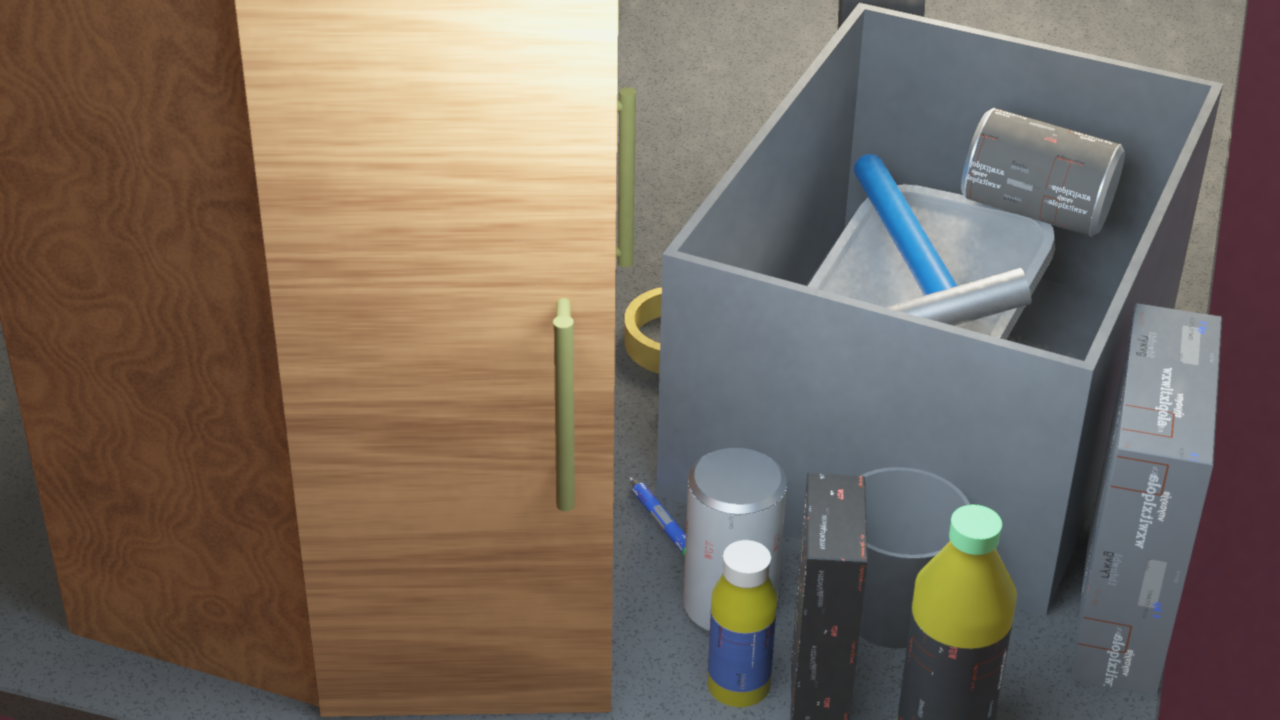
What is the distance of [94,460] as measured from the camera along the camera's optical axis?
1294mm

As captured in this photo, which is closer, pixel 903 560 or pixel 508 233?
pixel 508 233

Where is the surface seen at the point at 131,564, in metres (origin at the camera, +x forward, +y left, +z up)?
(1.343, 0.334, -0.134)

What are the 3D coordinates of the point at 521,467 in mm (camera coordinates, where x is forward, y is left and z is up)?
(1224, 71, -64)

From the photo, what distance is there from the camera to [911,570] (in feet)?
4.430

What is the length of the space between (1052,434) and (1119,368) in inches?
5.13

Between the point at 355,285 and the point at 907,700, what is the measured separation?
0.456m

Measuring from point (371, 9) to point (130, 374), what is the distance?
32.3cm

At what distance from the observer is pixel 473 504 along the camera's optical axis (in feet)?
4.071

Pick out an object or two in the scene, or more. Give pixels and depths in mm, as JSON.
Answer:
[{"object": "box", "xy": [1148, 498], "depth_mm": 1282}, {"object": "bottle", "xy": [742, 627], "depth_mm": 1321}]

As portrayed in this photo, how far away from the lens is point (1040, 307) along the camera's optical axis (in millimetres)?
1723

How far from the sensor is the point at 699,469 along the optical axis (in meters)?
1.372

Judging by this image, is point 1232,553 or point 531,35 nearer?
point 531,35

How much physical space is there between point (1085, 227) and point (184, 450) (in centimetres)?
71.5

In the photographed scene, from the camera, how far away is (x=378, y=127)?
1.076 m

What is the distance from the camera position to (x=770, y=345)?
4.608 ft

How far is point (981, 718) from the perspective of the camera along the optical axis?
1.303 metres

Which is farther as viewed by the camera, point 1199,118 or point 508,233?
point 1199,118
